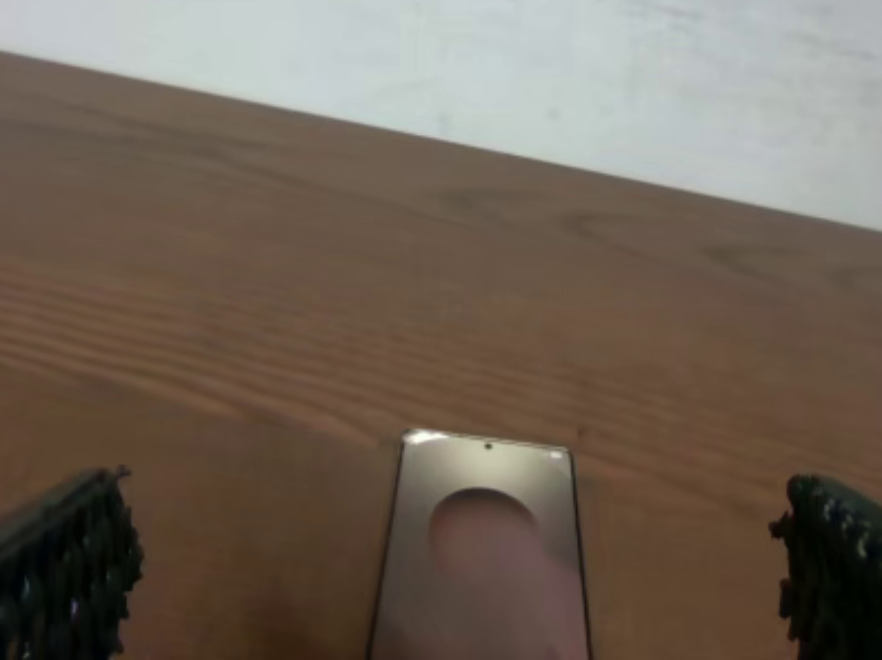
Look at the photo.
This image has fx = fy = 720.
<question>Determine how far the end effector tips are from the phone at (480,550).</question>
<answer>0.203m from the fingertips.</answer>
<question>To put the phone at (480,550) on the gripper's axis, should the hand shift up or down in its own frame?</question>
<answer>Move the gripper down.</answer>
